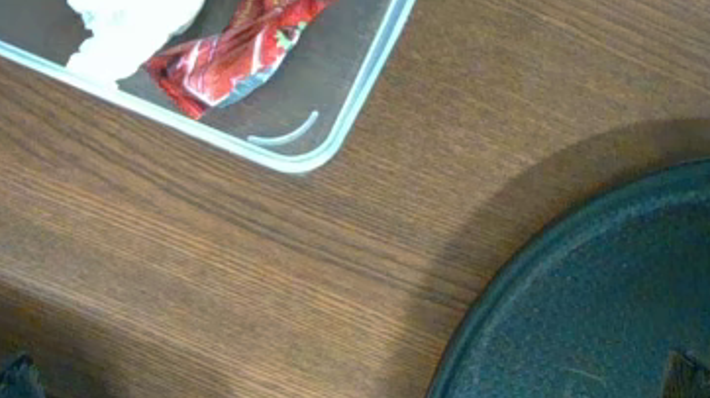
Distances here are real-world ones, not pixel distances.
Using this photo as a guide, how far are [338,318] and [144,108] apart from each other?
0.144 m

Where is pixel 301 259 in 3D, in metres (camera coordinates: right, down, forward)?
(-0.027, 0.030, 0.322)

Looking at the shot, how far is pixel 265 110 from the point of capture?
32.7cm

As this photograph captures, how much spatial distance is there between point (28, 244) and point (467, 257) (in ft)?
0.718

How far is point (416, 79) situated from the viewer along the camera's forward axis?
33.5 centimetres

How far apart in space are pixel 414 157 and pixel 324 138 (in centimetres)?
4.8

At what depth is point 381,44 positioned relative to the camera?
13.15 inches

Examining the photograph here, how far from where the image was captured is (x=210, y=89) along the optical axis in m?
0.294

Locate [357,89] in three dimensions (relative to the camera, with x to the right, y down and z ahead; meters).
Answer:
(0.002, -0.058, 0.330)

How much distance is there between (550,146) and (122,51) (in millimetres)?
220

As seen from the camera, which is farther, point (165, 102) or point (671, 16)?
point (671, 16)

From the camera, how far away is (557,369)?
0.316 metres

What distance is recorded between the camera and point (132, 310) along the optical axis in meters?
0.315

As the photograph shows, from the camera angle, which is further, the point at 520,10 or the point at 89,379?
the point at 520,10

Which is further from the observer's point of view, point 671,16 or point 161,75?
point 671,16

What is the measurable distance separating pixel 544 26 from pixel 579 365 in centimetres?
17.8

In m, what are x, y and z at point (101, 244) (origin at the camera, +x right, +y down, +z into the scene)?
(-0.126, 0.022, 0.317)

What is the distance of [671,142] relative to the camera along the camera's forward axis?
0.338 metres

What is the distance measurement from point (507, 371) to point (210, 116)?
0.638 ft

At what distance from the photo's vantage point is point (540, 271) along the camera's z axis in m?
0.319

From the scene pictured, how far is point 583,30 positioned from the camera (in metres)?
0.343
